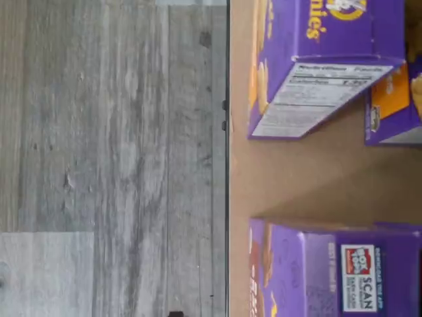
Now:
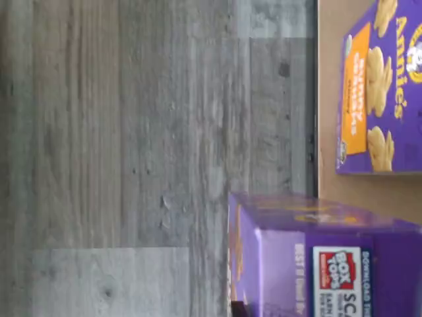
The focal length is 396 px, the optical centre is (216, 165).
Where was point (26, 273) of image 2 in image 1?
out of view
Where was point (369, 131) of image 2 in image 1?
[258, 72]
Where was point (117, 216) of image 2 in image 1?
[14, 196]
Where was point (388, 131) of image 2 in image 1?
[265, 59]
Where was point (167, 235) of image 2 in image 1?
[70, 218]
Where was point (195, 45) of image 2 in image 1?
[109, 12]
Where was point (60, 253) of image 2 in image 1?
out of view
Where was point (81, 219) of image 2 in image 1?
out of view
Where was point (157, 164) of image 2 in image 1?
[62, 138]
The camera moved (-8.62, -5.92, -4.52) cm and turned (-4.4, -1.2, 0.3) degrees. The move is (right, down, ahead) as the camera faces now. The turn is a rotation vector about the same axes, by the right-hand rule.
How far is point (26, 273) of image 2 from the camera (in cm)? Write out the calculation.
In image 1: out of view, so can't triangulate
Estimated depth ~ 47.1 cm
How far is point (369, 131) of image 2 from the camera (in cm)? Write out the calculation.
In image 1: (258, 72)
Lens distortion: small
Corrected for the turn = (258, 72) rotated by (4.4, 1.2, -0.3) degrees = (267, 39)
Shift in x = 267 - 369 = -102 px
Pixels from centre = 267 - 216 = 51 px
Depth = (focal length * move right - pixels from centre * move ahead) / shift = (396 * (-8.62) - 51 * (-4.52)) / (-102) = (-3413.52 - (-230.52)) / (-102) = -3183 / (-102) = 31.2 cm
